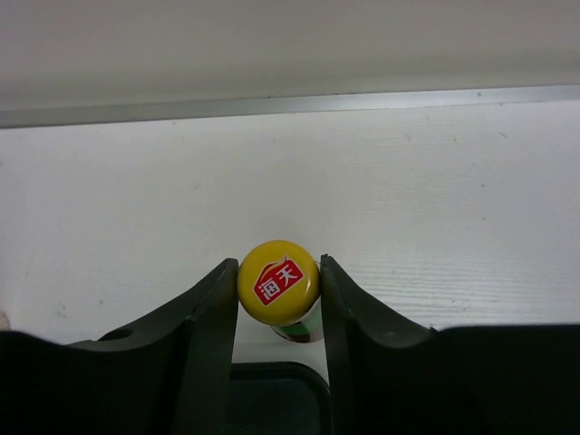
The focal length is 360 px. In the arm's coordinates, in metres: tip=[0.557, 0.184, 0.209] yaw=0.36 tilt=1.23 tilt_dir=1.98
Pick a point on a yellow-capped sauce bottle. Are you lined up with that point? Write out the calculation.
Yellow-capped sauce bottle: at (278, 274)
Going straight down, the gripper lands at: (279, 266)
Error right in the picture: about 0.002 m
Error up in the picture: about -0.006 m
Picture right, in the arm's axes = (cos(yaw), sin(yaw)) = (cos(0.36), sin(0.36)) = (0.936, 0.352)
Picture up, in the arm's axes = (-sin(yaw), cos(yaw)) = (-0.352, 0.936)
Move = error right * picture right + error up * picture up = 0.002 * (0.936, 0.352) + (-0.006) * (-0.352, 0.936) = (0.004, -0.005) m
New position = tip + move = (0.557, 0.184) + (0.004, -0.005) = (0.561, 0.179) m
Length of the move = sqrt(0.004^2 + (-0.005)^2) = 0.006 m
Lined up (within 0.02 m)? 0.006 < 0.02, so yes
